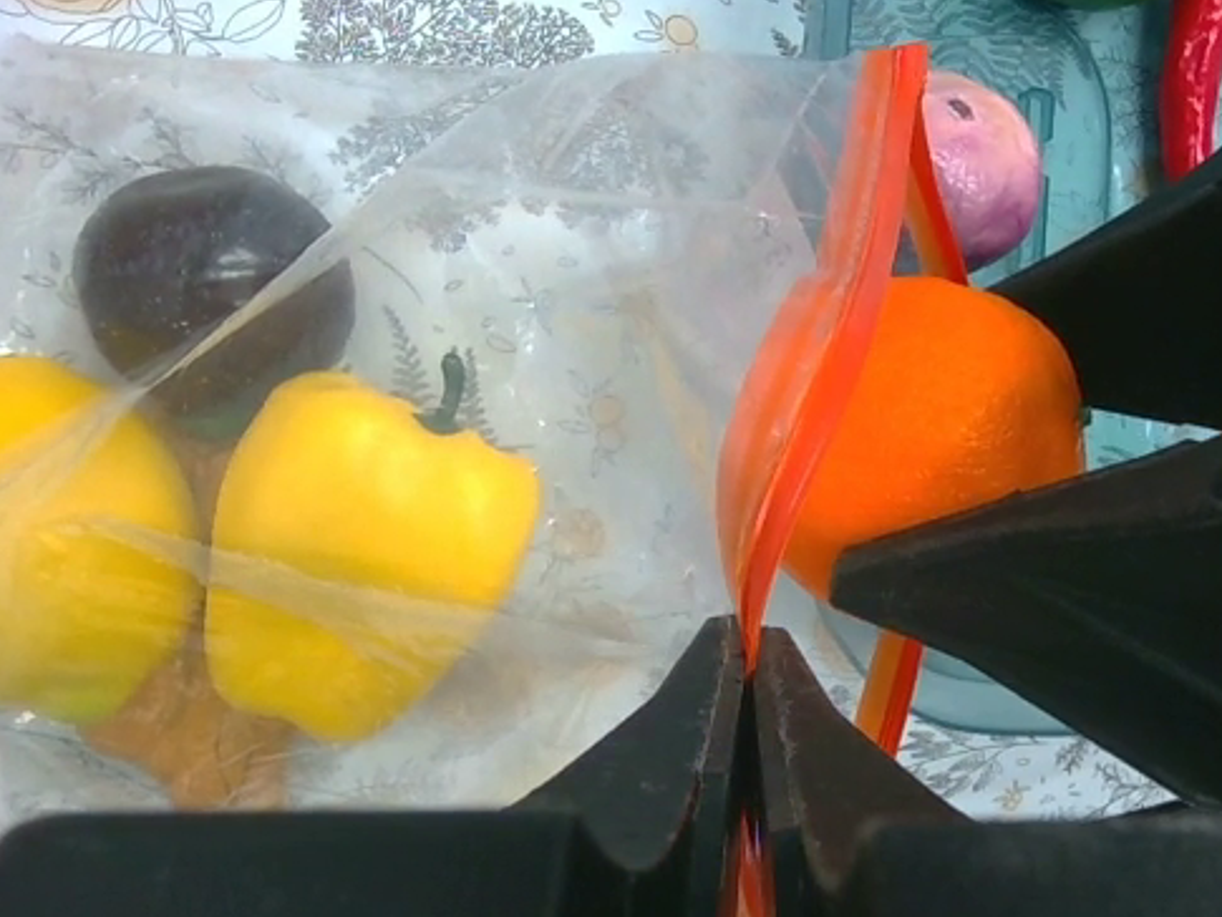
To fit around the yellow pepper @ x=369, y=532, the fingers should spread 7cm.
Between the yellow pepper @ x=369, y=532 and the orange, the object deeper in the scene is the yellow pepper.
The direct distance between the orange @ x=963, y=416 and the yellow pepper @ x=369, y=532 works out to 14cm.
